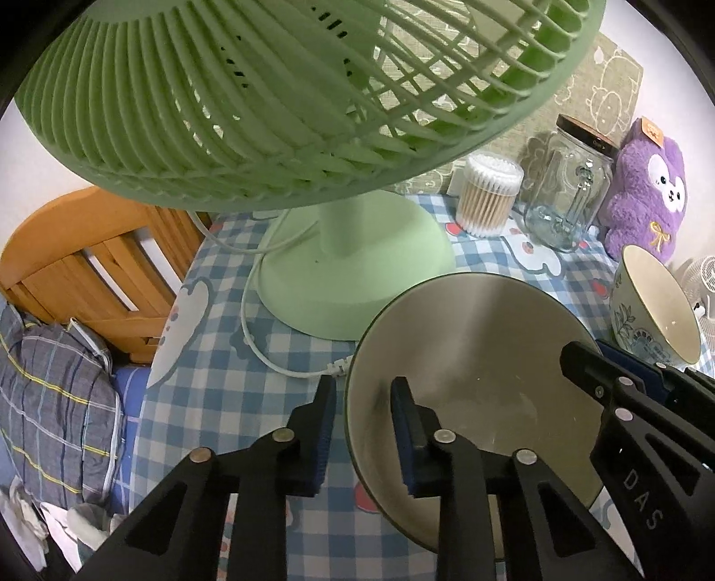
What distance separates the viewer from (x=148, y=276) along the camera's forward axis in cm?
33.5

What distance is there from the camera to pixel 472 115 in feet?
0.21

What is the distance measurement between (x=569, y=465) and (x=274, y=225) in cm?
27.5

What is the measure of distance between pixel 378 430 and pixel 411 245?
149 mm

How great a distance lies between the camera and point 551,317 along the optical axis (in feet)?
0.38

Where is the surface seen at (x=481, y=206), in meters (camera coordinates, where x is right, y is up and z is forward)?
(0.113, 0.099, 0.225)

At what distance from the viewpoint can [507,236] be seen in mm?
248

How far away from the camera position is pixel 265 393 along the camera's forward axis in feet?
0.53

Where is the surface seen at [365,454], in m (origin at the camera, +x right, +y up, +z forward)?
(0.002, -0.051, 0.090)

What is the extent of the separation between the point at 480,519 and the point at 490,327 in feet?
0.36

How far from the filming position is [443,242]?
0.22m

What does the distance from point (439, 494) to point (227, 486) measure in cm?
6.2

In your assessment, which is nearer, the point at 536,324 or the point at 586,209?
the point at 536,324

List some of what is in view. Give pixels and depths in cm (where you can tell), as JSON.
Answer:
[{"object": "grey-green plate", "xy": [483, 348], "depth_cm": 14.3}, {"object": "cream bowl", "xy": [658, 309]}, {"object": "green desk fan", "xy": [313, 111]}]

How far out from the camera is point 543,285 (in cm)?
21.2

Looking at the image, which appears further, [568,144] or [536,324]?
[568,144]

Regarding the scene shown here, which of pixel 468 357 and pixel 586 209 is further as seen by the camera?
pixel 586 209

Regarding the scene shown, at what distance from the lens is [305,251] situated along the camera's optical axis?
206 mm
